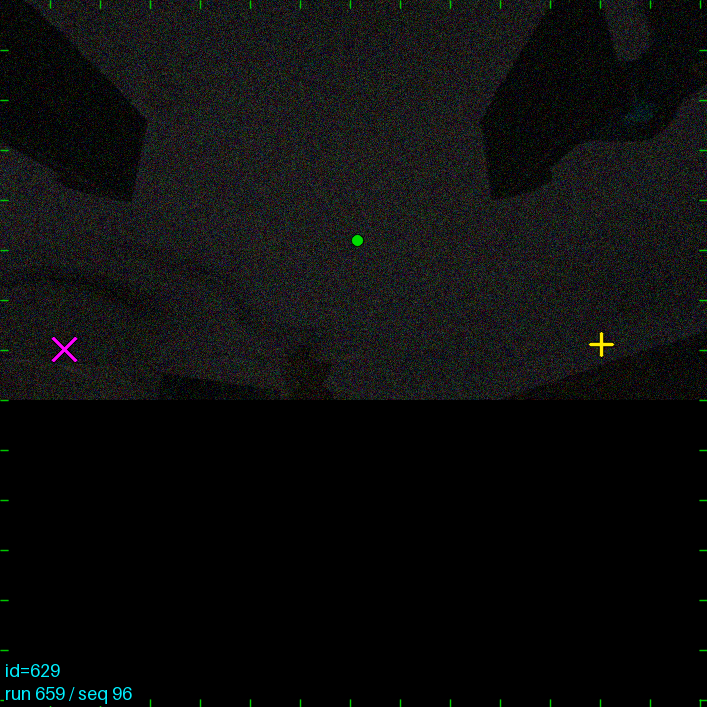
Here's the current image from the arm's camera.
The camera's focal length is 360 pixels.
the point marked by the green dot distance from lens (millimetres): 247
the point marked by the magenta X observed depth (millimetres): 184
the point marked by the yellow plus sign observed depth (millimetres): 458
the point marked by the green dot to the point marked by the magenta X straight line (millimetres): 171
